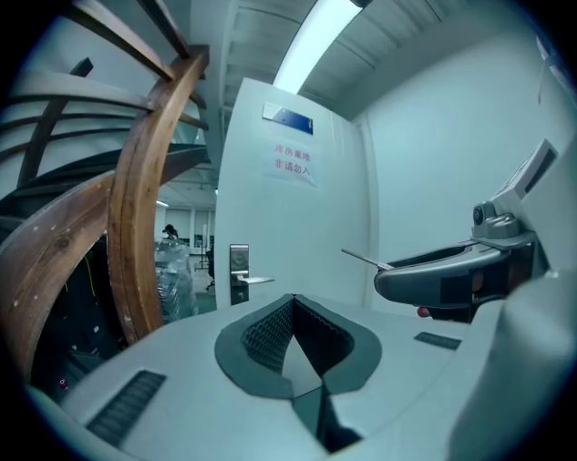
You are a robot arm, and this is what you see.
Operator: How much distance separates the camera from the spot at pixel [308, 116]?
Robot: ~62.5 centimeters.
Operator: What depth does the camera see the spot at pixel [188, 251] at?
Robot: ~115.8 centimeters.
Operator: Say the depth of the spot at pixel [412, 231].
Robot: ~57.0 centimeters.
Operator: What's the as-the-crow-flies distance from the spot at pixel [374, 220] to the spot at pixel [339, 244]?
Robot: ~30.9 centimeters.
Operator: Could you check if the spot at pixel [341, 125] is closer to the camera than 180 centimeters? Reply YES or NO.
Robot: YES.
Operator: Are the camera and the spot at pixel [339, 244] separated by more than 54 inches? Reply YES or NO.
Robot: NO.
